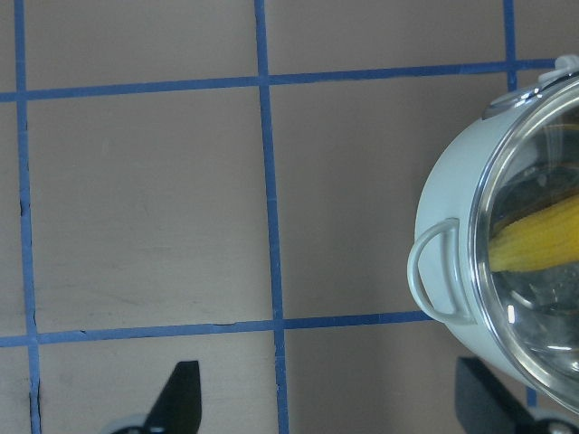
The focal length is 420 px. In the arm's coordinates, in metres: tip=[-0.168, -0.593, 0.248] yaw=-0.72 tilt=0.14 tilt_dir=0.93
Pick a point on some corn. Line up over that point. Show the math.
Corn: at (541, 241)
Where the gripper would land: (308, 286)
Offset right in the image ~ 0.176 m
Offset up in the image ~ 0.044 m
Image right, in the arm's axes = (cos(yaw), sin(yaw)) = (cos(-0.72), sin(-0.72)) = (0.752, -0.659)
Image up, in the arm's axes = (-sin(yaw), cos(yaw)) = (0.659, 0.752)
Move = offset right * image right + offset up * image up = 0.176 * (0.752, -0.659) + 0.044 * (0.659, 0.752) = (0.161, -0.083) m
Goal = tip + move = (-0.168, -0.593) + (0.161, -0.083) = (-0.007, -0.676) m
Length of the move = sqrt(0.161**2 + (-0.083)**2) = 0.181 m
Already lined up (within 0.02 m)? 0.181 >= 0.02, so no
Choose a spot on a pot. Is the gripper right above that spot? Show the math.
Pot: at (498, 174)
Where the gripper would land: (308, 286)
Offset right in the image ~ 0.120 m
Offset up in the image ~ 0.089 m
Image right, in the arm's axes = (cos(yaw), sin(yaw)) = (cos(-0.72), sin(-0.72)) = (0.752, -0.659)
Image up, in the arm's axes = (-sin(yaw), cos(yaw)) = (0.659, 0.752)
Move = offset right * image right + offset up * image up = 0.120 * (0.752, -0.659) + 0.089 * (0.659, 0.752) = (0.149, -0.012) m
Goal = tip + move = (-0.168, -0.593) + (0.149, -0.012) = (-0.019, -0.605) m
Length of the move = sqrt(0.149**2 + (-0.012)**2) = 0.149 m
Lined up (within 0.02 m)? 0.149 >= 0.02, so no
